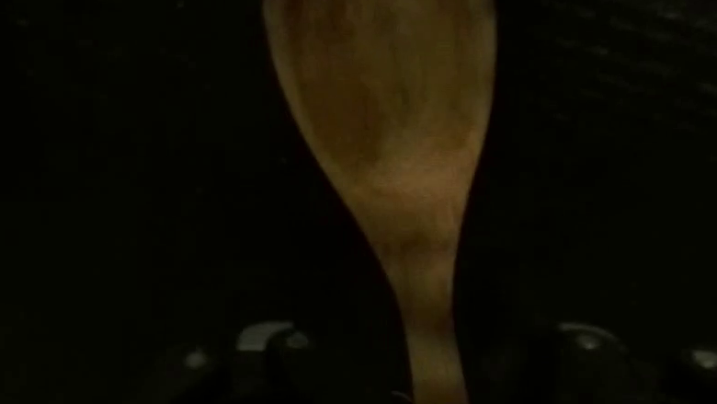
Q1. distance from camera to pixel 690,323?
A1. 7.1 inches.

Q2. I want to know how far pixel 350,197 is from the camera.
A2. 6.3 inches.

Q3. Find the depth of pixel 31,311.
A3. 7.5 inches.

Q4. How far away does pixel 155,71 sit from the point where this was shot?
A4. 6.5 inches.

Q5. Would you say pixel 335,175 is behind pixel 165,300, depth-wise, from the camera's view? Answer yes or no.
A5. No.

